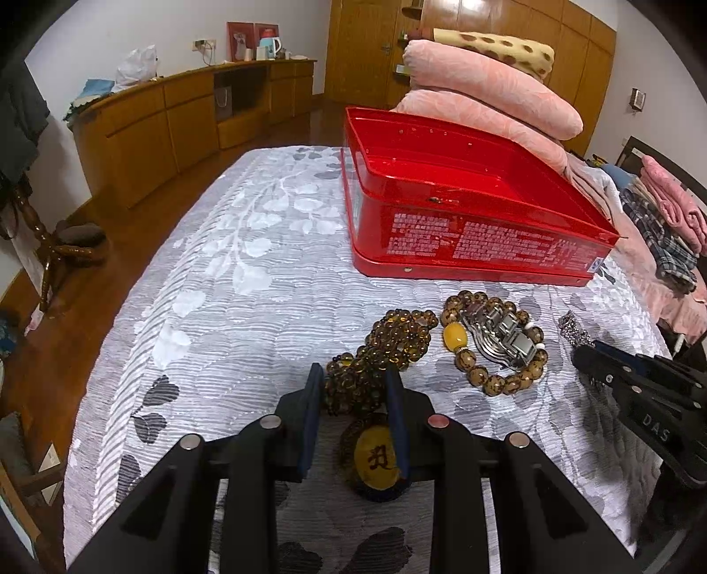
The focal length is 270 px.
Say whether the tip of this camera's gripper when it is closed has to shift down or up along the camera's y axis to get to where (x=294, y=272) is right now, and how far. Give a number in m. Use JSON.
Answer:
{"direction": "up", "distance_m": 0.053}

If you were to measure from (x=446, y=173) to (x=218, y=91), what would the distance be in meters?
1.714

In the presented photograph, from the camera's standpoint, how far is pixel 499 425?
0.115 metres

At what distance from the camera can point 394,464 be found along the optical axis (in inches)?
3.72

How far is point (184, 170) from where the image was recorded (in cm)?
122.2

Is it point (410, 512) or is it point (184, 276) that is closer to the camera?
point (410, 512)

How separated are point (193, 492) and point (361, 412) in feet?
0.249

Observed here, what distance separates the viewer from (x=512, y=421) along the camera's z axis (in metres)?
0.116

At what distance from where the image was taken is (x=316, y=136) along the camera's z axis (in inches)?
69.49

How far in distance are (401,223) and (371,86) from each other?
150.74 inches

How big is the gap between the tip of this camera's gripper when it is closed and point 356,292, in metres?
0.052

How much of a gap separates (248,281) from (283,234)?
5.0 centimetres

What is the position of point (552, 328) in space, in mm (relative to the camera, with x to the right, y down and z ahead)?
(147, 21, 161)

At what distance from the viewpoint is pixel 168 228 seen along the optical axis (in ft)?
3.132

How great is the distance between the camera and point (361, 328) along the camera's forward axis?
0.486ft

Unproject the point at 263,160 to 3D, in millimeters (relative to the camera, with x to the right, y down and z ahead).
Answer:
(-110, -171, 286)

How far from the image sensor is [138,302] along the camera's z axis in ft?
0.455

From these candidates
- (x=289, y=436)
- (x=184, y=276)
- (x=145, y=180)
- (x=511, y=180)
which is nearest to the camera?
(x=289, y=436)

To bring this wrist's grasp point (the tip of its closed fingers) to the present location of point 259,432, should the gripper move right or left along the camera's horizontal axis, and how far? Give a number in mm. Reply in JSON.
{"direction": "left", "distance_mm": 27}

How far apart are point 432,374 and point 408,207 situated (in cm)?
8.8

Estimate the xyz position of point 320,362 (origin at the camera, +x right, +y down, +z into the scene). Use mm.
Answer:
(-16, 31, 131)

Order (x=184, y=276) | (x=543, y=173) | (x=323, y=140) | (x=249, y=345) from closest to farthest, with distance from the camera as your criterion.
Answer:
(x=249, y=345) < (x=184, y=276) < (x=543, y=173) < (x=323, y=140)

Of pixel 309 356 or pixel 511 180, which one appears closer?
pixel 309 356

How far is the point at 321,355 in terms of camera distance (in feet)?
0.441

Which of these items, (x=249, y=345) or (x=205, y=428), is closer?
(x=205, y=428)

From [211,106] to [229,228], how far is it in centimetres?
163.5

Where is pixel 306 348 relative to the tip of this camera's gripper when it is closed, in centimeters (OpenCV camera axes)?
(-2.4, -1.1, 0.6)
